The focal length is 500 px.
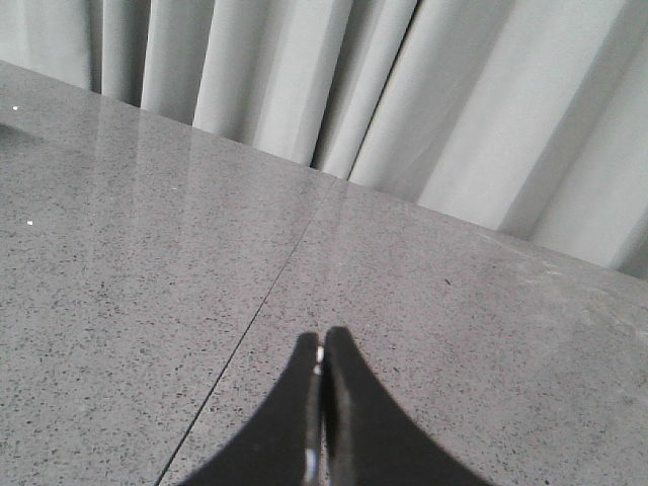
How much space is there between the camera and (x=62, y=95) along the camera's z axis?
2.320 feet

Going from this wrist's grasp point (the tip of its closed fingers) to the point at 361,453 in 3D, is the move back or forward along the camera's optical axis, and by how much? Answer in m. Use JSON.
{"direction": "back", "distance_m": 0.050}

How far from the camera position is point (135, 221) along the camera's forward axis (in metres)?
0.486

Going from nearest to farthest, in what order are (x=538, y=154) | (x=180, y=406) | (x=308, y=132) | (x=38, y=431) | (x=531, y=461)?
(x=38, y=431) < (x=180, y=406) < (x=531, y=461) < (x=538, y=154) < (x=308, y=132)

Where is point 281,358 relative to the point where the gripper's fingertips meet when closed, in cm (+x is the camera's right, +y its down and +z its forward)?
(-3.3, 6.5, 26.4)

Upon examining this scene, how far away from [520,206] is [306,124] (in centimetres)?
32.8

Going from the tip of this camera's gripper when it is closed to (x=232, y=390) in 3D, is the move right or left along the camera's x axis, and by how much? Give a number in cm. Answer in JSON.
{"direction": "left", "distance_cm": 6.4}

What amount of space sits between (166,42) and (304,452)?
754 millimetres

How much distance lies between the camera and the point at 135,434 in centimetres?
29.5

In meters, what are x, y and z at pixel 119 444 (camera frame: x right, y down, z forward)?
(-0.115, 0.122, 0.287)

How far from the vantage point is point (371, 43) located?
0.653 m

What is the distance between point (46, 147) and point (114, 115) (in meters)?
0.148

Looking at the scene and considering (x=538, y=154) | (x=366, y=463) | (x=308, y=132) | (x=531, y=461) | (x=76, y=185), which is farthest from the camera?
(x=308, y=132)

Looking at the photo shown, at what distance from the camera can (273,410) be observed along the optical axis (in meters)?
0.079

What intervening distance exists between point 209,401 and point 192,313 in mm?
87

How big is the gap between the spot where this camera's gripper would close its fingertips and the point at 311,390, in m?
0.032

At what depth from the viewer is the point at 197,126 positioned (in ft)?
2.471

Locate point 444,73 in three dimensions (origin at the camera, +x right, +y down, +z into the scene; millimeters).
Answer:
(165, -210, 667)

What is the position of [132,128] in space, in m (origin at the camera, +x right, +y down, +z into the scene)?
(-0.254, -0.139, 0.675)

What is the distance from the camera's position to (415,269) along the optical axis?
1.821 ft

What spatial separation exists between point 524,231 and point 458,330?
0.337m

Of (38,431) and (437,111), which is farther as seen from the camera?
(437,111)

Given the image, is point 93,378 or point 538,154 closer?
point 93,378

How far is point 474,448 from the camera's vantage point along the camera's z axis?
358 mm

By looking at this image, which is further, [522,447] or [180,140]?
[180,140]

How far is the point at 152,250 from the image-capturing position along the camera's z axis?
0.453 m

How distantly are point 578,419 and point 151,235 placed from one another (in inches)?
15.98
